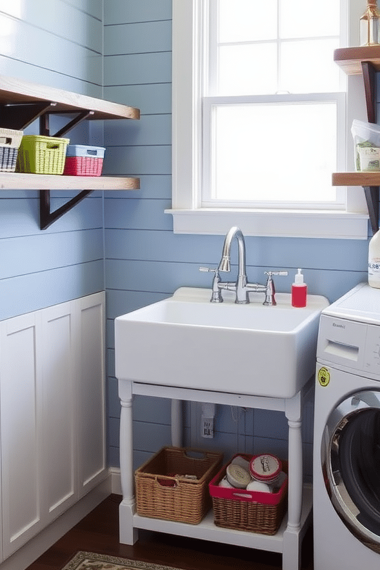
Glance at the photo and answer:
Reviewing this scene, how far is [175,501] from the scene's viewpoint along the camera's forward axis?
8.63ft

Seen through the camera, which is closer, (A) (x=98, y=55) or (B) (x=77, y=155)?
(B) (x=77, y=155)

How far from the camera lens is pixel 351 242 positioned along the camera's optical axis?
2.69 meters

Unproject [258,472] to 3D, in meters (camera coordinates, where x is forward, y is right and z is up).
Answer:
(2.66, 0.26, -0.70)

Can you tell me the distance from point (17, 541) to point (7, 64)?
5.39 feet

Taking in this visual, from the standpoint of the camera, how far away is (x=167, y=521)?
265cm

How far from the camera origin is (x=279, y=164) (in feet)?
9.41

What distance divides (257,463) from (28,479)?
33.2 inches

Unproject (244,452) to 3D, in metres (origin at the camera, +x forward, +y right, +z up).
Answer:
(2.93, 0.22, -0.69)

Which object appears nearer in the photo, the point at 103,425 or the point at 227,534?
the point at 227,534

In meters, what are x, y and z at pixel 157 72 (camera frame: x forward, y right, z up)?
(2.91, -0.14, 0.90)

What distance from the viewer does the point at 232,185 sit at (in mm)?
2950

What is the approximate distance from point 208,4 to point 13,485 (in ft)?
6.67

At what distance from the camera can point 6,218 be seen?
2390 millimetres

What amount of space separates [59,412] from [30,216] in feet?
2.55

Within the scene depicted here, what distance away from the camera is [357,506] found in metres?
2.18

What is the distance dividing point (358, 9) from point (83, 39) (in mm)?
1110

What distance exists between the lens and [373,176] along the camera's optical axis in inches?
91.2

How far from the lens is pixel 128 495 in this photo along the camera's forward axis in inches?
106

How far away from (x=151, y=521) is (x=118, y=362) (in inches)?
24.3

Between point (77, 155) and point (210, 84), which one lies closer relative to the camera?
point (77, 155)
